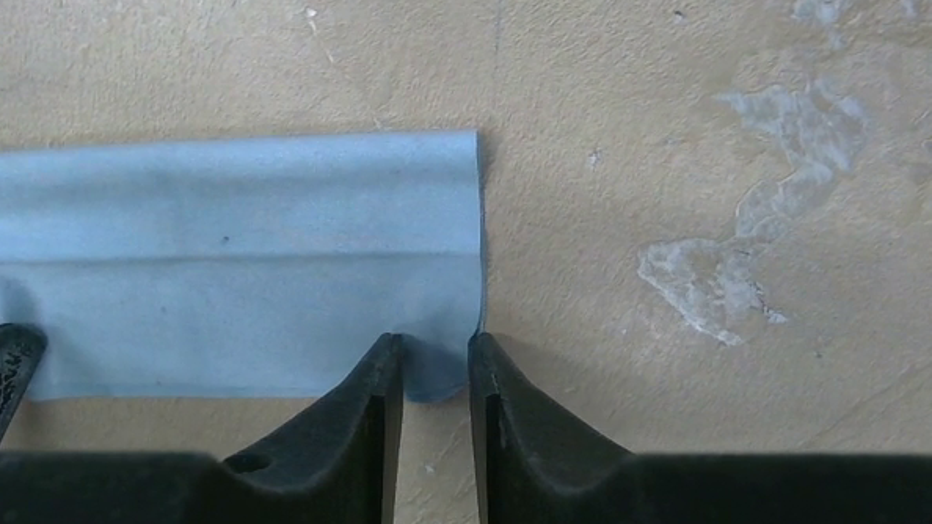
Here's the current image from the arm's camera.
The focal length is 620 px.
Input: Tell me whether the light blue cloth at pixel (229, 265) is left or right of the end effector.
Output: left
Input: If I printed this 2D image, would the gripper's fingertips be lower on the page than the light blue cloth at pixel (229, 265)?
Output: yes
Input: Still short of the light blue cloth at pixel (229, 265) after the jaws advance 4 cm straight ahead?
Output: no
